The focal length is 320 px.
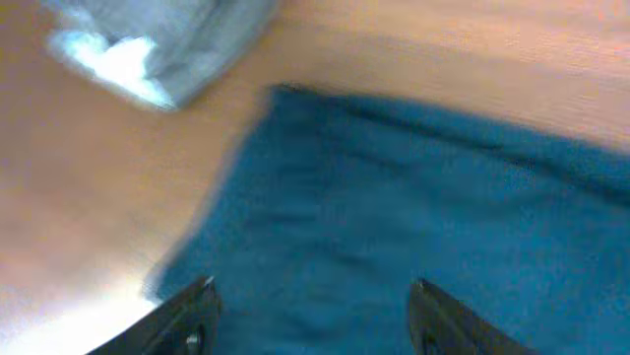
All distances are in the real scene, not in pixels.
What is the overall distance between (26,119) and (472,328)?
53.0 cm

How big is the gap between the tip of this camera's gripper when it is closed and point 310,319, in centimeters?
14.9

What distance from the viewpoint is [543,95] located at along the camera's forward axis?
223 millimetres

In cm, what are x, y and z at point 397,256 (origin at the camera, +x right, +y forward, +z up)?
(5.9, 22.1, -5.5)

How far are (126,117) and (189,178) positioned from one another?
120 millimetres

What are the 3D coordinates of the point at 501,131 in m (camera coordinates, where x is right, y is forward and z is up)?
(0.134, 0.224, 0.032)

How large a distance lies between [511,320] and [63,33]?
1.775 feet

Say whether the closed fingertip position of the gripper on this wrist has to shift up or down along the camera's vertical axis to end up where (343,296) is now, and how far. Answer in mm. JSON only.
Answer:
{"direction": "down", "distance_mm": 49}

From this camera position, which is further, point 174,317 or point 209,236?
point 209,236

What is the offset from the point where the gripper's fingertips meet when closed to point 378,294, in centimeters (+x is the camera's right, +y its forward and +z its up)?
(4.6, 12.3, -4.6)

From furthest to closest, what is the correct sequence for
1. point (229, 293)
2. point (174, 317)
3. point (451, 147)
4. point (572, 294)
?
point (229, 293), point (451, 147), point (572, 294), point (174, 317)

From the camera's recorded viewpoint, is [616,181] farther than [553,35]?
No

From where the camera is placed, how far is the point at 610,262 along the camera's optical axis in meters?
0.186

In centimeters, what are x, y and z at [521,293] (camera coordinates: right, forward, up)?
(12.8, 19.4, -7.1)

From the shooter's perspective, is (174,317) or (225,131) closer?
(174,317)

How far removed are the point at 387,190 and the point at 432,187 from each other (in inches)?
1.24

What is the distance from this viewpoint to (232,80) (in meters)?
0.314

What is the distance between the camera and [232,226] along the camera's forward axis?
0.266 meters

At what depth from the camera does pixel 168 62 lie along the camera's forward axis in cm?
29.9

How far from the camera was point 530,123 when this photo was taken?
22.1cm

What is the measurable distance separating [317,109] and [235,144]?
82 millimetres

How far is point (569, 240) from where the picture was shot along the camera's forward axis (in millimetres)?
194

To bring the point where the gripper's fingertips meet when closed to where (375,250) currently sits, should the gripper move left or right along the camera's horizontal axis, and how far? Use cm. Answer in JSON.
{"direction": "right", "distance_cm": 4.5}

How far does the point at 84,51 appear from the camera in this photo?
1.239ft

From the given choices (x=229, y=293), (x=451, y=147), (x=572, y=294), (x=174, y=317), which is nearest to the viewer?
(x=174, y=317)

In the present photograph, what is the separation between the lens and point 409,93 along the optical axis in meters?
0.254

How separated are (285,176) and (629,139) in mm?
232
